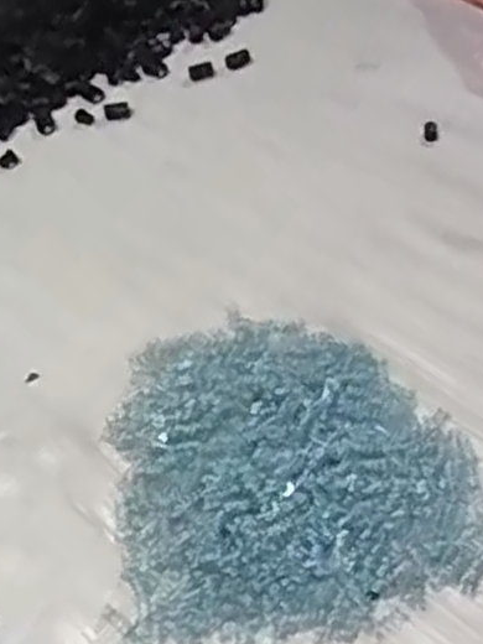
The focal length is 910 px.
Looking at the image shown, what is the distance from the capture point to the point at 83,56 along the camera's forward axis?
698mm

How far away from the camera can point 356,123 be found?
2.096ft

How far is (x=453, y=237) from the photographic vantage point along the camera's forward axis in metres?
0.556

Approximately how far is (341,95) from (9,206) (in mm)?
248

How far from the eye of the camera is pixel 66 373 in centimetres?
51.6

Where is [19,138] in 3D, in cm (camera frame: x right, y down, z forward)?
(-15.9, -13.2, 66.0)

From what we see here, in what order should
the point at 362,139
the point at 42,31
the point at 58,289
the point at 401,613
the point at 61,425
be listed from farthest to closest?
the point at 42,31
the point at 362,139
the point at 58,289
the point at 61,425
the point at 401,613

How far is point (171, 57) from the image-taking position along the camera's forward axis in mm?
709

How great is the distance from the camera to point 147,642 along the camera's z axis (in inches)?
15.96

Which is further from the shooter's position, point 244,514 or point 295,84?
point 295,84

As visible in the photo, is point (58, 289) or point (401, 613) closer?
point (401, 613)

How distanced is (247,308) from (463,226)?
148 millimetres

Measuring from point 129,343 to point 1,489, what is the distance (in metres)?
0.107

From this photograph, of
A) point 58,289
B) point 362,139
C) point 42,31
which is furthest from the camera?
point 42,31

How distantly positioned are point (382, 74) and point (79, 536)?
400 millimetres

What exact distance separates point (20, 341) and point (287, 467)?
0.187 m

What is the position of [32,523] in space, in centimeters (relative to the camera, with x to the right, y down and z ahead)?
(-10.1, 9.8, 45.1)

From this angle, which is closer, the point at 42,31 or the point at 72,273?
the point at 72,273

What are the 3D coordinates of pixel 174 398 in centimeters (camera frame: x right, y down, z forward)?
(-3.5, 4.0, 48.0)

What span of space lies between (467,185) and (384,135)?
0.071 meters

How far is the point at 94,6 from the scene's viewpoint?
71.7cm

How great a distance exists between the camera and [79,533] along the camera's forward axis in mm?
443

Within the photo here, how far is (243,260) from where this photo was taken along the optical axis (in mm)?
568
